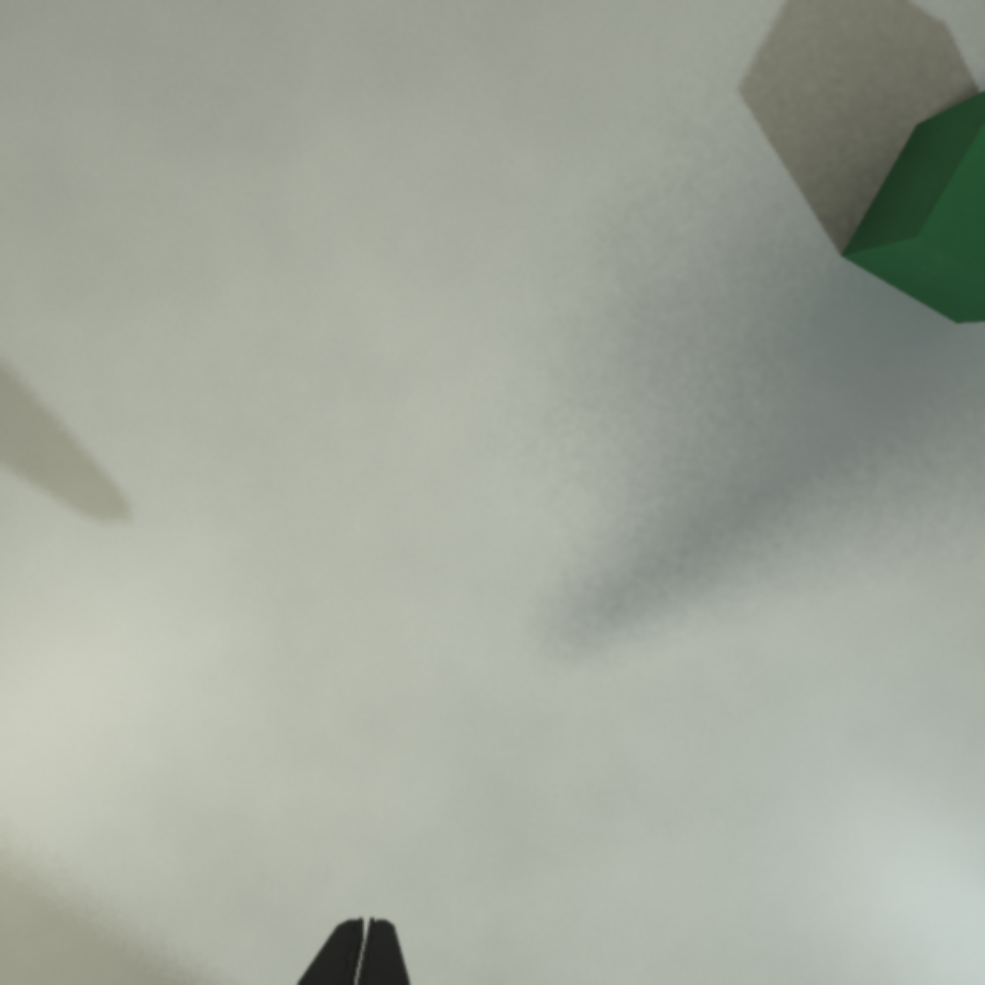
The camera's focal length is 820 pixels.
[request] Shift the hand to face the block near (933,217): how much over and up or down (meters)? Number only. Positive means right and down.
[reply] [0.107, -0.125]
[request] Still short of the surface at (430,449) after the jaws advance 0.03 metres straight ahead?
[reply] yep
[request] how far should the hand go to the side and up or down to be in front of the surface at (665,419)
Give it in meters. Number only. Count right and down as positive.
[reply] [0.064, -0.083]
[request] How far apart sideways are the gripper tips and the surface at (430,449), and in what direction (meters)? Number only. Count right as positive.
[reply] 0.008
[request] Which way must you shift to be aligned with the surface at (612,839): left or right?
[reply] right
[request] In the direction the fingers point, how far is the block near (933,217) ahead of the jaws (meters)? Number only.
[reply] 0.036
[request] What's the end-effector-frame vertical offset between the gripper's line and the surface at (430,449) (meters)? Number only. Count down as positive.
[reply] -0.076
